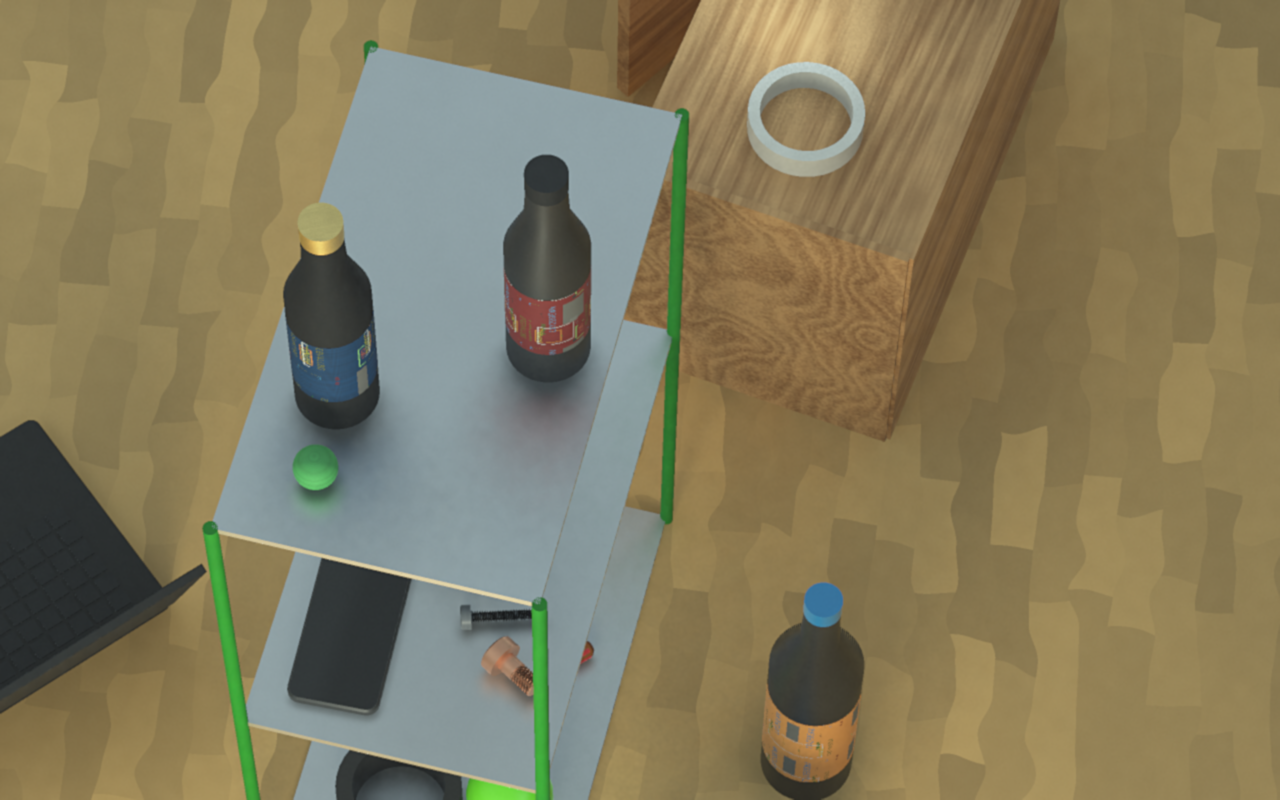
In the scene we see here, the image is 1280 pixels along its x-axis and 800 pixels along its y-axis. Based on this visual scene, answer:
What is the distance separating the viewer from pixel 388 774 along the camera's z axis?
3669mm

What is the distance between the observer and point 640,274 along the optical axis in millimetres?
3742

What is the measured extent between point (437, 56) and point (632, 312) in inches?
14.26

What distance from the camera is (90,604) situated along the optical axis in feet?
12.248

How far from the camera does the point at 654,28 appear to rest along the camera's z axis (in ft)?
12.912

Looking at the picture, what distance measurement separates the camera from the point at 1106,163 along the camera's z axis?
13.020 ft

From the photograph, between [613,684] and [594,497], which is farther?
[613,684]

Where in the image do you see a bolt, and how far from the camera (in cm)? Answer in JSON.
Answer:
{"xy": [508, 663], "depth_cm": 334.1}

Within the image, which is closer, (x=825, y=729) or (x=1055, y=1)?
(x=825, y=729)

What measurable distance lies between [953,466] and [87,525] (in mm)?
741

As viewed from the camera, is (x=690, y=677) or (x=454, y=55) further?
(x=454, y=55)

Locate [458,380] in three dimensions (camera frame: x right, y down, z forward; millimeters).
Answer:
(-127, -14, 3119)

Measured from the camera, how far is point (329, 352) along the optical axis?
9.850 feet

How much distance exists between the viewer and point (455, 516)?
10.064 feet

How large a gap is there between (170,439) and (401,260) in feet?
2.332

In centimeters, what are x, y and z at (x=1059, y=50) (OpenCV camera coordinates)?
(38.0, -31.6, 402.5)

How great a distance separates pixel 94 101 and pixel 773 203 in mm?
727

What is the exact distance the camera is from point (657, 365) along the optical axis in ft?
11.456
